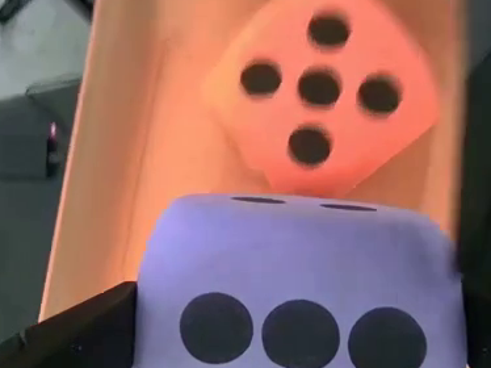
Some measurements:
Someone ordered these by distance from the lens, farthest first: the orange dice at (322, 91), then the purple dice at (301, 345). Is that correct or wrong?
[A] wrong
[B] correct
B
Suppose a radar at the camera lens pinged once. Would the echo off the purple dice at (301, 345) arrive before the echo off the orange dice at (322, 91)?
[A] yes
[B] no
A
